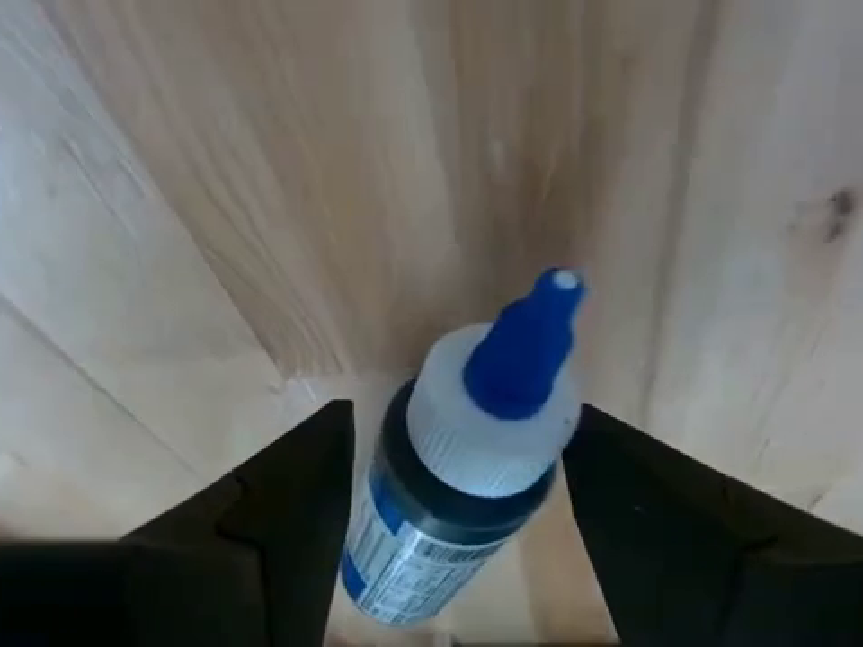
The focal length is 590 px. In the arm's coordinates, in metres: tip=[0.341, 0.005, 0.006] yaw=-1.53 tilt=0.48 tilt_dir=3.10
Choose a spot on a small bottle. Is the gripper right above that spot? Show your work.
Small bottle: pixel (459, 450)
Where the gripper would land: (462, 426)
Error right in the image ≈ -0.001 m
Error up in the image ≈ 0.017 m, after correcting for the viewing angle (in raw pixels, the point is below the landing spot)
Image right, in the arm's axes = (cos(yaw), sin(yaw)) = (cos(-1.53), sin(-1.53)) = (0.041, -0.999)
Image up, in the arm's axes = (-sin(yaw), cos(yaw)) = (0.999, 0.041)
Move = error right · image right + error up · image up = -0.001 · (0.041, -0.999) + 0.017 · (0.999, 0.041) = (0.017, 0.002) m
Goal = tip + move = (0.341, 0.005) + (0.017, 0.002) = (0.358, 0.007) m
Distance to move = √(0.017² + 0.002²) = 0.017 m
Lined up (within 0.02 m)? 0.017 < 0.02, so yes
